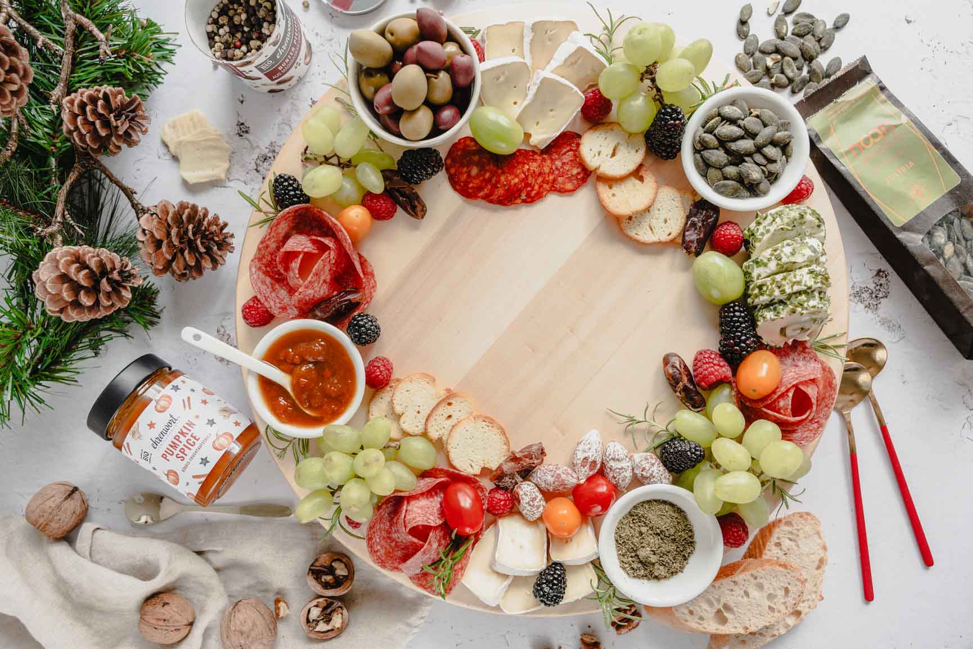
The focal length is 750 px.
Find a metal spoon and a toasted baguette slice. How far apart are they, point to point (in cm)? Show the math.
Metal spoon: pixel (845, 406), depth ≈ 54.8 cm
Toasted baguette slice: pixel (738, 599), depth ≈ 50.4 cm
Difference in the image plane ≈ 15.5 cm
Depth difference = 54.8 - 50.4 = 4.4 cm
Distance = sqrt(difference in the image plane^2 + depth difference^2) = sqrt(15.5^2 + 4.4^2) = 16.1 cm
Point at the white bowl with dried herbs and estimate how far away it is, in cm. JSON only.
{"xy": [660, 546], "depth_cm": 47.2}
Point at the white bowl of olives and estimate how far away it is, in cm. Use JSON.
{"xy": [413, 78], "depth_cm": 41.9}
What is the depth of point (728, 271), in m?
0.46
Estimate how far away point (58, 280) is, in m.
0.44
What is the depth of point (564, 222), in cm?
48.7
